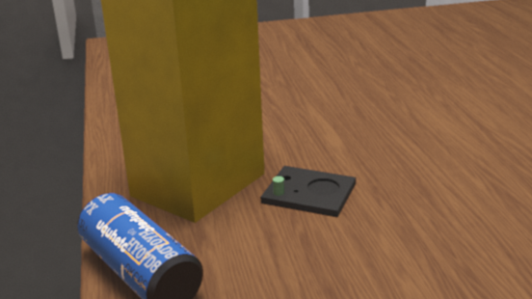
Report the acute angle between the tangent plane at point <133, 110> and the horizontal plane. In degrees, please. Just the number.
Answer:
90
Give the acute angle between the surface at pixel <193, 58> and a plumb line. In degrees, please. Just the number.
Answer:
0
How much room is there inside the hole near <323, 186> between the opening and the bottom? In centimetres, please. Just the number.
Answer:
0.4
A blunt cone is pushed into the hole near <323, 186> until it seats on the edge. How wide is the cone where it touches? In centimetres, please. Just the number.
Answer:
3.4
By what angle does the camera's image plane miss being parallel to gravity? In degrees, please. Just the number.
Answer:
28
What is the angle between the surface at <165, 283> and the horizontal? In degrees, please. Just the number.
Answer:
90
